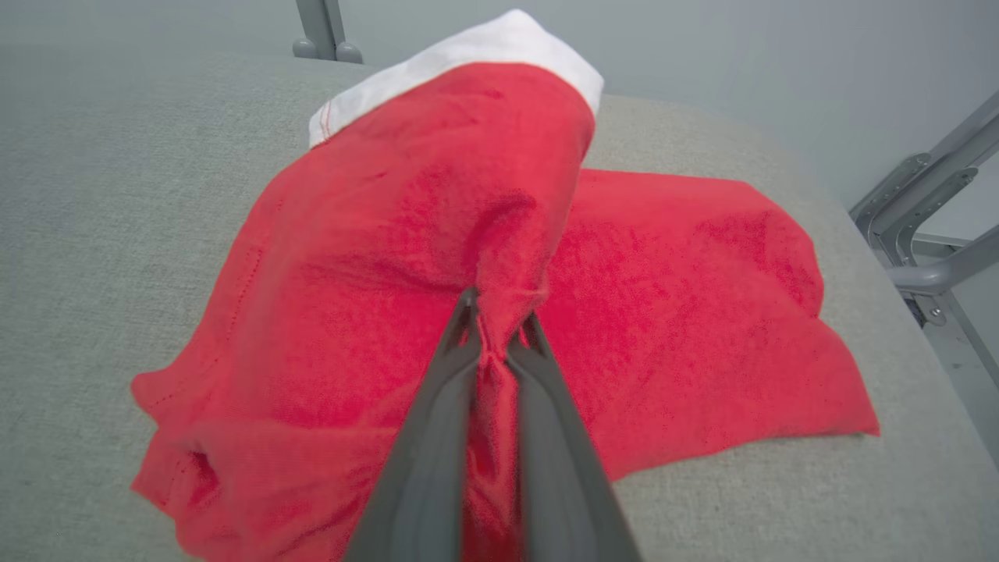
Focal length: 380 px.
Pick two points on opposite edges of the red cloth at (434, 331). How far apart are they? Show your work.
Real size ≈ 29.8 cm
Edges: (158, 428), (781, 210)
Apparent size = √((781 − 158)² + (428 − 210)²) = 660 px
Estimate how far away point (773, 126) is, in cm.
61.2
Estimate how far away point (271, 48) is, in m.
0.597
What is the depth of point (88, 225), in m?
0.188
